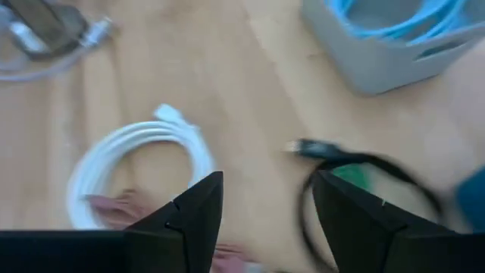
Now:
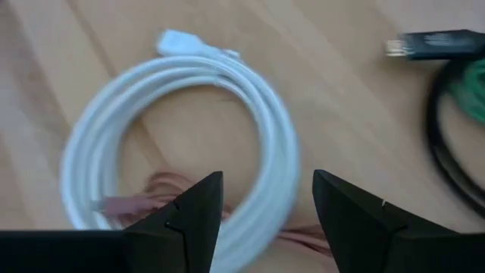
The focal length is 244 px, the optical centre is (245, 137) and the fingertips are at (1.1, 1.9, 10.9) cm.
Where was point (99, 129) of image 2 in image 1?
[104, 155]
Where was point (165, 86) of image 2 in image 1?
[150, 138]
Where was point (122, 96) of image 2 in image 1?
[124, 137]
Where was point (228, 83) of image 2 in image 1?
[186, 143]
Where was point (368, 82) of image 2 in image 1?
[273, 164]
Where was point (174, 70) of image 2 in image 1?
[158, 129]
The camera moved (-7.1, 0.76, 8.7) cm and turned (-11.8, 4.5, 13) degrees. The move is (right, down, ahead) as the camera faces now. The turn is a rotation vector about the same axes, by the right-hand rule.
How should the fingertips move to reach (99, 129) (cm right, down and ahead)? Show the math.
In image 1: (104, 155)
Lens distortion: small, but the point shifts too little to triangulate reliably
Estimated depth ≈ 15.4 cm
Right of the camera = (x − centre x) × depth / focal length = (99 − 245) × 15.4 / 244 = -9.2 cm
Down from the camera = (y − centre y) × depth / focal length = (129 − 137) × 15.4 / 244 = -0.5 cm
Offset = (right, down, depth) − fingertips = (-9.2, -0.5, 15.4) − (1.1, 1.9, 10.9) = (-10.3, -2.4, 4.5) cm
Between the fingers? no
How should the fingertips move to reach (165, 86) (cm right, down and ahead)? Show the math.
In image 1: (150, 138)
Lens distortion: small
Corrected for the turn = (150, 138) rotated by (11.8, -4.5, -13) degrees = (123, 112)
Shift in x = 123 − 165 = -42 px
Pixels from centre = 123 − 245 = -122 px
Depth = (focal length × move right − pixels from centre × move ahead) / shift = (244 × (-7.1) − (-122) × 8.7) / (-42) = (-1732.4 − (-1061.4)) / (-42) = -671 / (-42) = 16.0 cm
Right of the camera = (x − centre x) × depth / focal length = (165 − 245) × 16.0 / 244 = -5.2 cm
Down from the camera = (y − centre y) × depth / focal length = (86 − 137) × 16.0 / 244 = -3.3 cm
Offset = (right, down, depth) − fingertips = (-5.2, -3.3, 16.0) − (1.1, 1.9, 10.9) = (-6.3, -5.2, 5.1) cm
Between the fingers? no
